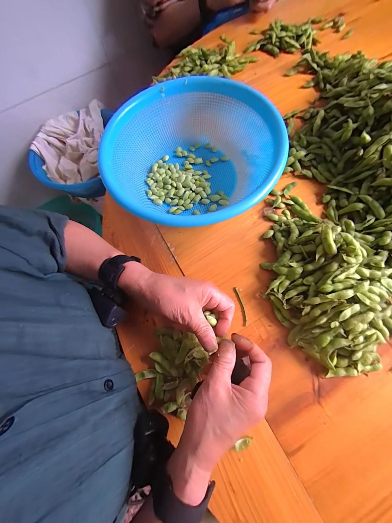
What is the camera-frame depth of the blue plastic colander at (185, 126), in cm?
34.1
